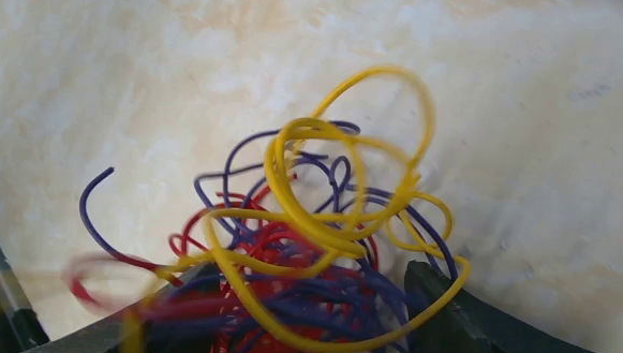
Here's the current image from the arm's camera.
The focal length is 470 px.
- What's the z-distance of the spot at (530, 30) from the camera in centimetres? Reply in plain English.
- About 15.5 centimeters.
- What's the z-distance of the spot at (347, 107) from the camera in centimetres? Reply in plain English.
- About 18.7 centimeters.
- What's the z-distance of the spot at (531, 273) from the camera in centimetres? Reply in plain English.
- About 13.5 centimeters.
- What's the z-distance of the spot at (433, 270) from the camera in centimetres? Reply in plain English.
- About 13.1 centimeters.
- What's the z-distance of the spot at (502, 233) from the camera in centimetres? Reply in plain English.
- About 14.2 centimeters.
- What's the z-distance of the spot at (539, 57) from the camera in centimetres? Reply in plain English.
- About 15.1 centimeters.
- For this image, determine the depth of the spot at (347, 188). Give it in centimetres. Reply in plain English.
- Roughly 17.7 centimeters from the viewpoint.
